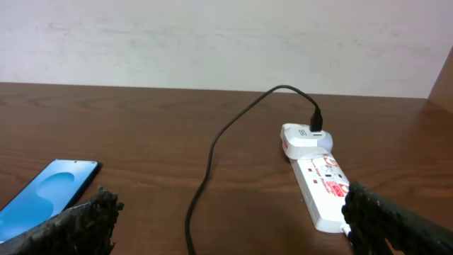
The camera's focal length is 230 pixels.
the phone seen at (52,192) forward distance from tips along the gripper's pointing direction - 6.2in
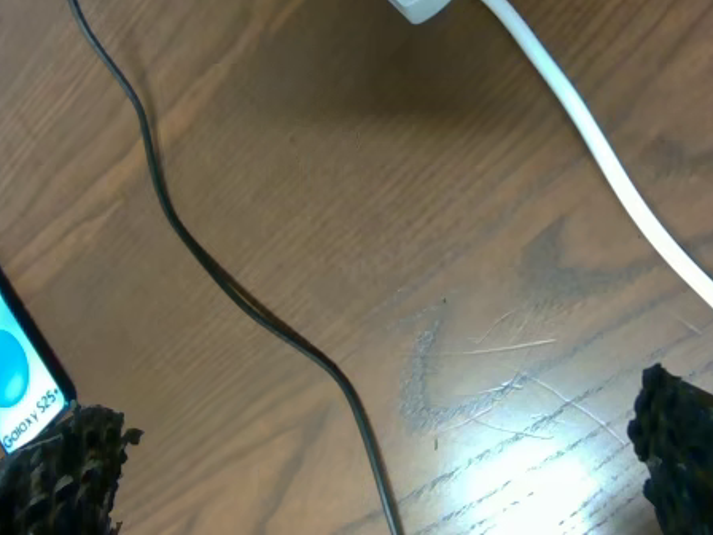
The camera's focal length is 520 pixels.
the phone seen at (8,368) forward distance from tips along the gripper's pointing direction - 8.3in
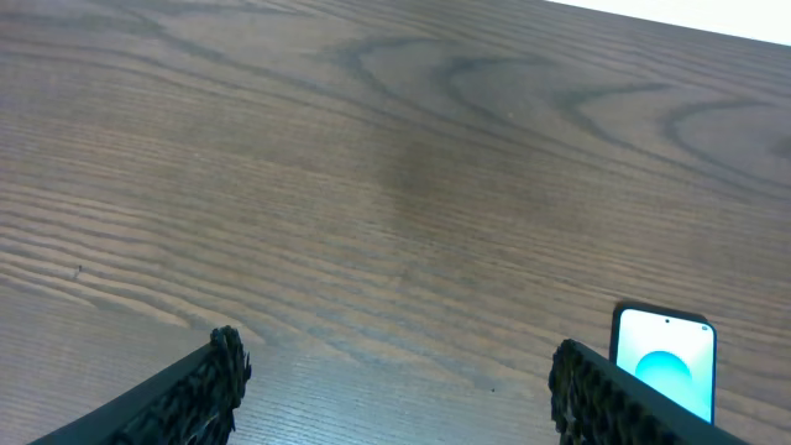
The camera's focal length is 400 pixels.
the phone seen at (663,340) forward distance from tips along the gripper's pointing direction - 6.3in
